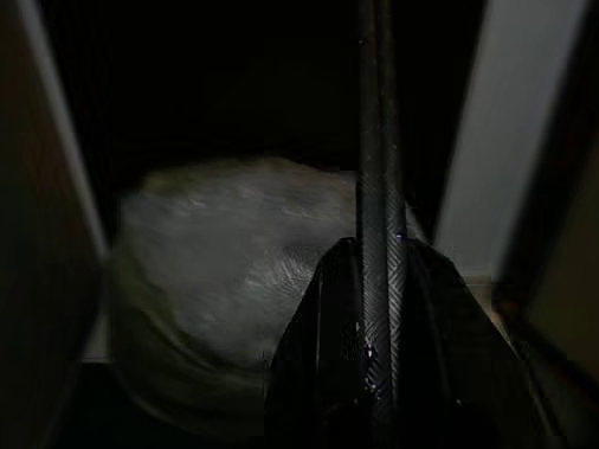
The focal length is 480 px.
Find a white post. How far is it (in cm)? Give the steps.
Pixel: (510, 83)
Edges: (472, 67), (559, 96)
Size in the image = √((559 - 472)² + (96 - 67)²) = 92 px
Actual size ≈ 17.0 cm
Depth = focal length × actual size / size in the image = 480 × 17.0 / 92 = 88.7 cm
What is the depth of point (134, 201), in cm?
75.2
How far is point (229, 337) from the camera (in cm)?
60.4
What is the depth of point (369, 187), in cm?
9.8
